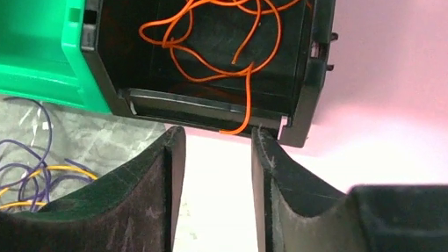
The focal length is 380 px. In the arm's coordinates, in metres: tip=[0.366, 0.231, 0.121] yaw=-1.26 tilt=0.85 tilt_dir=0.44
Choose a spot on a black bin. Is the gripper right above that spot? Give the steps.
Black bin: at (329, 11)
Spot straight below the gripper: (240, 118)
Error right in the picture ≈ 0.044 m
Error up in the picture ≈ 0.053 m
Picture right, in the arm's axes = (cos(yaw), sin(yaw)) = (cos(-1.26), sin(-1.26)) = (0.306, -0.952)
Picture up, in the arm's axes = (-sin(yaw), cos(yaw)) = (0.952, 0.306)
Move = error right * picture right + error up * picture up = 0.044 * (0.306, -0.952) + 0.053 * (0.952, 0.306) = (0.064, -0.026) m
Target = tip + move = (0.366, 0.231) + (0.064, -0.026) = (0.430, 0.205) m
Distance to move = sqrt(0.064^2 + (-0.026)^2) = 0.069 m
Lined up (within 0.02 m)? 0.069 >= 0.02, so no
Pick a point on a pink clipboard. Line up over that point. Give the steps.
Pink clipboard: at (398, 82)
Spot straight below the gripper: (240, 118)
Error right in the picture ≈ 0.096 m
Error up in the picture ≈ 0.020 m
Picture right, in the arm's axes = (cos(yaw), sin(yaw)) = (cos(-1.26), sin(-1.26)) = (0.306, -0.952)
Picture up, in the arm's axes = (-sin(yaw), cos(yaw)) = (0.952, 0.306)
Move = error right * picture right + error up * picture up = 0.096 * (0.306, -0.952) + 0.020 * (0.952, 0.306) = (0.048, -0.085) m
Target = tip + move = (0.366, 0.231) + (0.048, -0.085) = (0.414, 0.146) m
Distance to move = sqrt(0.048^2 + (-0.085)^2) = 0.098 m
Lined up to begin with (within 0.02 m)? 0.098 >= 0.02, so no
